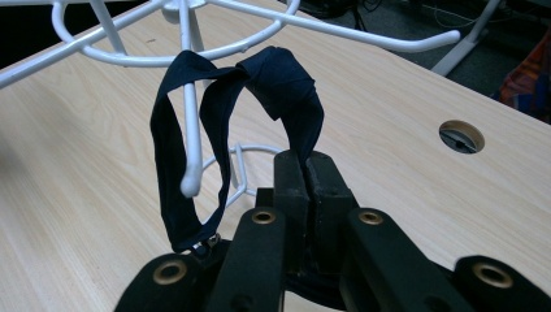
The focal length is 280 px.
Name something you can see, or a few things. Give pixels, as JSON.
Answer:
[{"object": "dark blue fabric strap", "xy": [298, 102]}]

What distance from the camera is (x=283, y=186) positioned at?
0.083 metres

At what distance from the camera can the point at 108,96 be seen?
0.377m

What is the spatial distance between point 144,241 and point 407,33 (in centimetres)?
162.7

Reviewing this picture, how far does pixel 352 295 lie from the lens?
0.228 ft

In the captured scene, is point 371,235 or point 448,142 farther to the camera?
point 448,142

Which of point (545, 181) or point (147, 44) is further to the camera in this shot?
point (147, 44)

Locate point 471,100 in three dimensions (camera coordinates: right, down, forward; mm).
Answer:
(247, -69, 353)

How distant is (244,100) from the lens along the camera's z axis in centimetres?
36.2

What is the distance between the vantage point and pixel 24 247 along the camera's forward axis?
26.7cm

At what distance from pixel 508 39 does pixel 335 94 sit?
1.583 metres

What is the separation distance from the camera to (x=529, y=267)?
24.4 cm

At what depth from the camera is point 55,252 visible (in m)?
0.263

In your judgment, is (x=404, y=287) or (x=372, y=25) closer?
(x=404, y=287)

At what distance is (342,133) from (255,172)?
0.368 ft

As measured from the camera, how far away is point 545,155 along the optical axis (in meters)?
0.307

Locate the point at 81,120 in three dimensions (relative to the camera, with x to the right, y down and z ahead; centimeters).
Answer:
(-24.6, -4.5, 35.6)

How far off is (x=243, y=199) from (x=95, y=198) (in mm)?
156
